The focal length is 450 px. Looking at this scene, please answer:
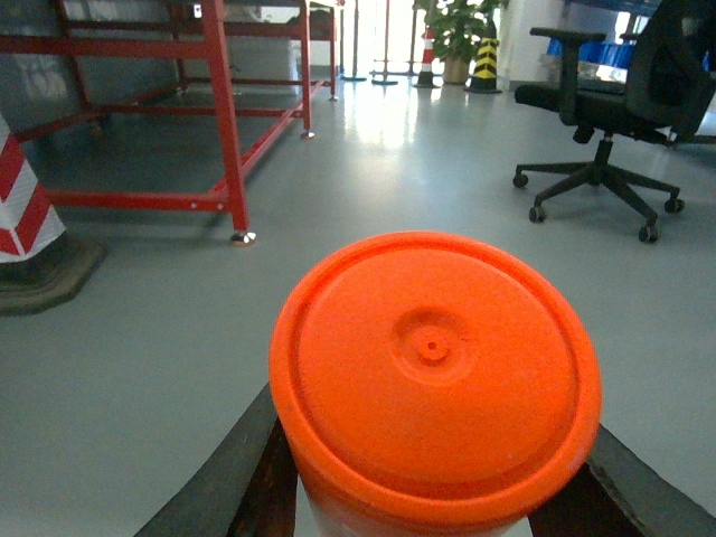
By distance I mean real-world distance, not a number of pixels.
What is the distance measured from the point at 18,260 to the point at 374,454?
1.340 meters

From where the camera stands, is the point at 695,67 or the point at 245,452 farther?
the point at 695,67

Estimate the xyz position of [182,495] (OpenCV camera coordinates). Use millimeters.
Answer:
(-26, 31, 63)

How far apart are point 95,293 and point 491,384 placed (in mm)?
1318

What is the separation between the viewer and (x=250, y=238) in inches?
56.58

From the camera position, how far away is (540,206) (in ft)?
5.471

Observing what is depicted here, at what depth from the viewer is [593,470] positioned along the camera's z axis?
0.218ft

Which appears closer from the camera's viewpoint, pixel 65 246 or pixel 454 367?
pixel 454 367

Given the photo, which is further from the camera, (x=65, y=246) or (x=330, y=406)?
(x=65, y=246)

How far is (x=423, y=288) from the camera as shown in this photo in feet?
0.222

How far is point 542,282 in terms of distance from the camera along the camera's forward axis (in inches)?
2.76

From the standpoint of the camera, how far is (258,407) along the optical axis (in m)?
0.076

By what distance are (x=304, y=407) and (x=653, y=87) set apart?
5.676ft

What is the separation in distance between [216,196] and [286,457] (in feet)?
4.645

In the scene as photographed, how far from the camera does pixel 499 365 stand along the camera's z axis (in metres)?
0.064

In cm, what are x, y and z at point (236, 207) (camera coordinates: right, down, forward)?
(-39.4, -21.6, 137.1)

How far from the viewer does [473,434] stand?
0.201ft

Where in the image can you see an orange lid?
(433, 375)
